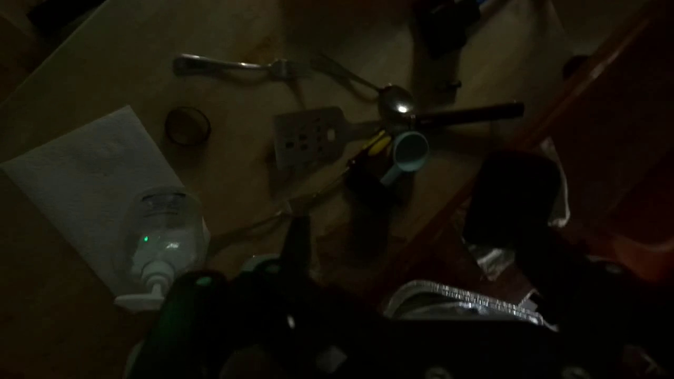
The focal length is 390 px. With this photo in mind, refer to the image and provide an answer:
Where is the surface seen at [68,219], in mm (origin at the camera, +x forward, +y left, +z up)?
(560, 393, -41)

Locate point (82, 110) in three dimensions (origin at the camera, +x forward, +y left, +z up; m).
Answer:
(0.522, 0.348, 0.109)

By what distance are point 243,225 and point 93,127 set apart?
25.5cm

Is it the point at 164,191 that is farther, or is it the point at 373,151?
the point at 373,151

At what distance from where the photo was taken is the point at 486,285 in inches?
26.50

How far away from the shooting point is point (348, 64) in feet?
2.070

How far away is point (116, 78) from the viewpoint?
524 millimetres

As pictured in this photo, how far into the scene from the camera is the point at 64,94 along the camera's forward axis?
51.0 cm

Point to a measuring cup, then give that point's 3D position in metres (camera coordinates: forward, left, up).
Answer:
[411, 151], at (0.687, -0.127, 0.070)

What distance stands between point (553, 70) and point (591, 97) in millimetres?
176

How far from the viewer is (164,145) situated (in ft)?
1.874

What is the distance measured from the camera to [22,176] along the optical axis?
522 mm

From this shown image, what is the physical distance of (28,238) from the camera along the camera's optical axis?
55.0 centimetres

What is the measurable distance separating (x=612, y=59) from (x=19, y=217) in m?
0.919

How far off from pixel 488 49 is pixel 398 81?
19.2 centimetres

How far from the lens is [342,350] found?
0.271 ft

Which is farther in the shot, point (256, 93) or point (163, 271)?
point (256, 93)
